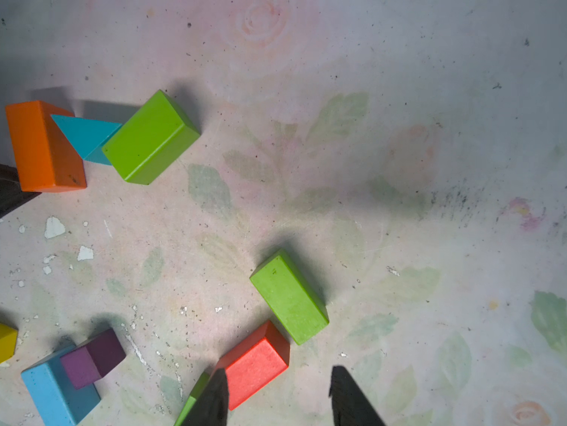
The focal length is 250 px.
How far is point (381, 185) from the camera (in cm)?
20.2
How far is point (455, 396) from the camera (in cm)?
21.5
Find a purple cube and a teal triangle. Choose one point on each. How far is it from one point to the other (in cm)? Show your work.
Purple cube: pixel (89, 362), depth ≈ 20.6 cm
Teal triangle: pixel (87, 133), depth ≈ 18.7 cm
Gap in the image plane ≈ 16.7 cm
Depth gap = 20.6 − 18.7 = 1.9 cm
Total distance = √(gap in the image plane² + depth gap²) = √(16.7² + 1.9²) = 16.8 cm
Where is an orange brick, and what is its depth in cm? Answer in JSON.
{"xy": [50, 164], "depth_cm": 18.9}
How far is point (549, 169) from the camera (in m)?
0.19
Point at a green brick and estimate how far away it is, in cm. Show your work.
Position in the image: (152, 139)
Edges: (118, 172), (182, 110)
Apparent size = √((182 − 118)² + (172 − 110)²) = 89 px
Actual size ≈ 6.3 cm
Distance = focal length × actual size ÷ apparent size = 250 × 6.3 ÷ 89 = 17.7 cm
